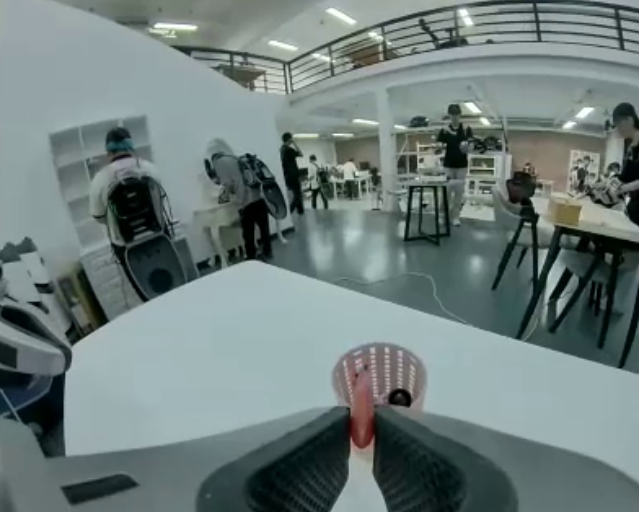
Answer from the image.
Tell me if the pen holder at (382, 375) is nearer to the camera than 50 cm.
Yes
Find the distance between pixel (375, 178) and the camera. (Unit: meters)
About 4.990 m from the camera.
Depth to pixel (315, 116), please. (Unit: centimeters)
507.5 cm, roughly.
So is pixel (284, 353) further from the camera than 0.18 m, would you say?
Yes
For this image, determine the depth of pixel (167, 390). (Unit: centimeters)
34.1 cm, roughly.
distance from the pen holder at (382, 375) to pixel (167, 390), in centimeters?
The distance is about 34.7 cm.
